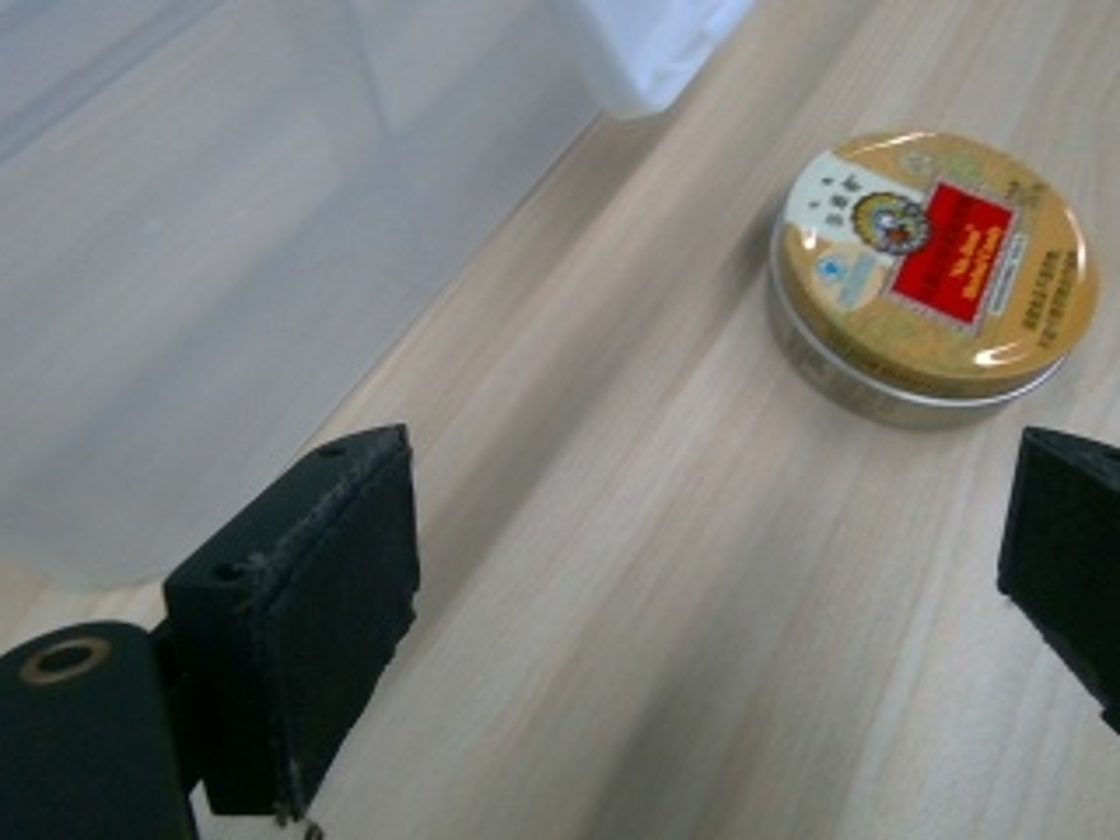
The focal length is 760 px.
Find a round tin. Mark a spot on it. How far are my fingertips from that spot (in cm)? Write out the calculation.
Where the fingertips would meet: at (709, 470), depth: about 11.4 cm
Round tin: at (936, 271), depth: about 16.3 cm
Ahead = object depth - fingertip depth = 16.3 - 11.4 = 4.9 cm
Right of the fingertips: about 5.3 cm
Down from the fingertips: about -4.0 cm
Total distance = sqrt(ahead^2 + right^2 + down^2) = sqrt(4.9^2 + 5.3^2 + (-4.0)^2) = 8.3 cm
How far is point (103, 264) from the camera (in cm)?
13.9
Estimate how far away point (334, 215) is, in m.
0.188
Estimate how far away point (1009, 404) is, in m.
0.177
